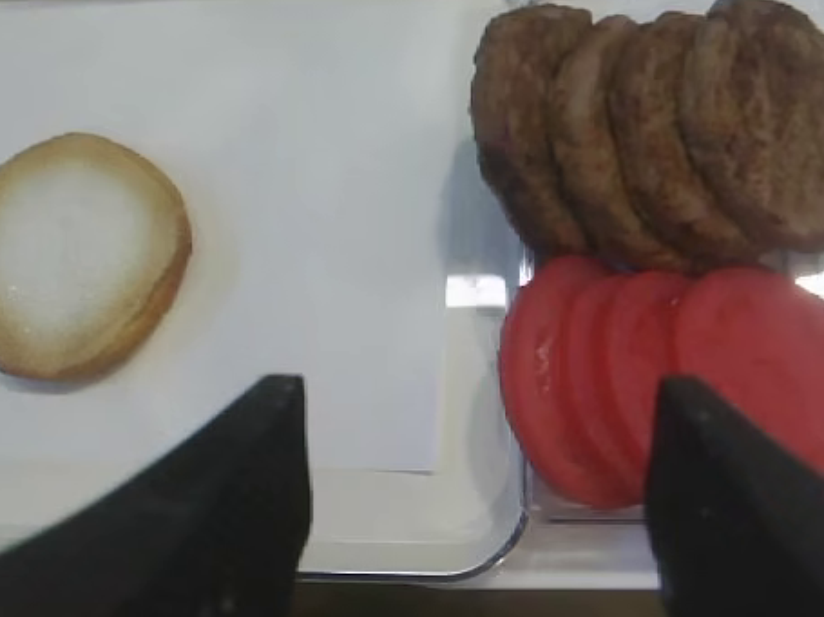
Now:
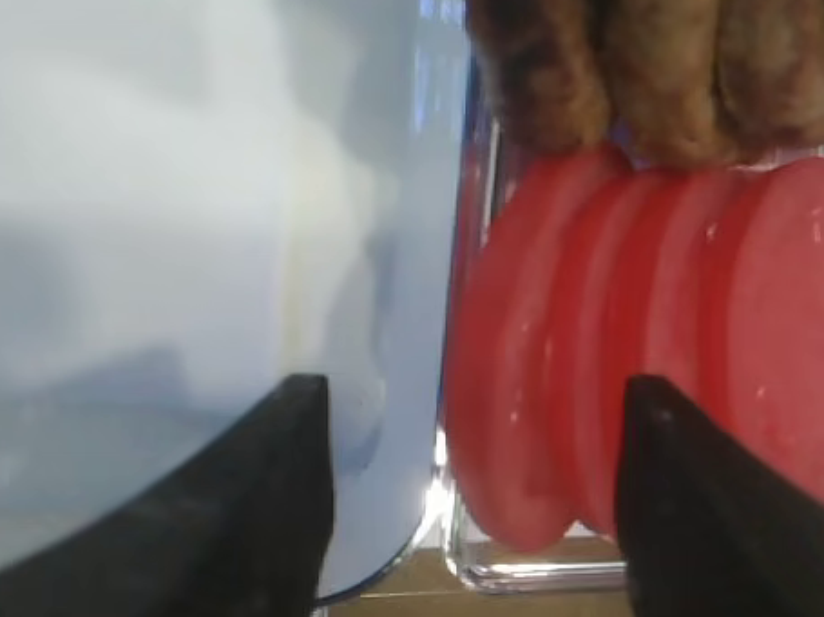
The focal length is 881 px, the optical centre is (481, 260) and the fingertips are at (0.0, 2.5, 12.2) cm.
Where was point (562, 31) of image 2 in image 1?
[525, 174]
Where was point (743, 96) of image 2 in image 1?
[649, 210]
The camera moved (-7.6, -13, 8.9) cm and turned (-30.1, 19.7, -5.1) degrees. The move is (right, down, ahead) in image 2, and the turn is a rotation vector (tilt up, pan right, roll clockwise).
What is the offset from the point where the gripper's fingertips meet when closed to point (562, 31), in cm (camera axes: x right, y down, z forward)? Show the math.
Match in image 1: (525, 174)
Lens distortion: small
Without the rotation = (525, 174) rotated by (30.1, -19.7, 5.1) degrees = (216, -406)
Parallax in y = -406 - 31 = -437 px
Pixels from centre = -406 - 260 = -666 px
Depth = (focal length * move down - pixels from centre * move ahead) / parallax = (881 * (-13) - (-666) * 8.9) / (-437) = (-11453 - (-5927.4)) / (-437) = -5525.6 / (-437) = 12.6 cm
Right of the camera = (x - centre x) * depth / focal length = (562 - 481) * 12.6 / 881 = 1.2 cm
Down from the camera = (y - centre y) * depth / focal length = (31 - 260) * 12.6 / 881 = -3.3 cm
Offset = (right, down, depth) - fingertips = (1.2, -3.3, 12.6) - (0.0, 2.5, 12.2) = (1.2, -5.8, 0.4) cm
Between the fingers? no
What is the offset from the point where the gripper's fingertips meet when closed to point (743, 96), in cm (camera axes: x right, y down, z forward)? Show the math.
Match in image 1: (649, 210)
Lens distortion: small
Without the rotation = (649, 210) rotated by (30.1, -19.7, 5.1) degrees = (367, -317)
Parallax in y = -317 - 96 = -413 px
Pixels from centre = -317 - 260 = -577 px
Depth = (focal length * move down - pixels from centre * move ahead) / parallax = (881 * (-13) - (-577) * 8.9) / (-413) = (-11453 - (-5135.3)) / (-413) = -6317.7 / (-413) = 15.3 cm
Right of the camera = (x - centre x) * depth / focal length = (743 - 481) * 15.3 / 881 = 4.6 cm
Down from the camera = (y - centre y) * depth / focal length = (96 - 260) * 15.3 / 881 = -2.8 cm
Offset = (right, down, depth) - fingertips = (4.6, -2.8, 15.3) - (0.0, 2.5, 12.2) = (4.6, -5.3, 3.1) cm
Between the fingers? no
